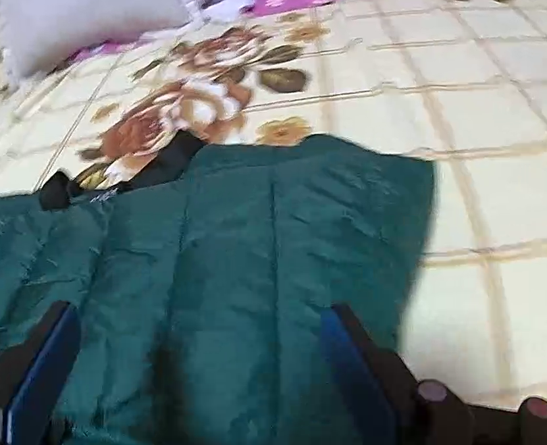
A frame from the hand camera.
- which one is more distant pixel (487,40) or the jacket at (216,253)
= pixel (487,40)
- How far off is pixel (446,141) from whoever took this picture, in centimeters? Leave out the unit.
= 31.7
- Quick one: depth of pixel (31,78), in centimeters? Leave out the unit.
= 67.1
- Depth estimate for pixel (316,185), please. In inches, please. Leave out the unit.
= 8.7
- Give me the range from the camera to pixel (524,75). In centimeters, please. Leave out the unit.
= 35.0
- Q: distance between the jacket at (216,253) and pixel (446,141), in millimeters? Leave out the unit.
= 225
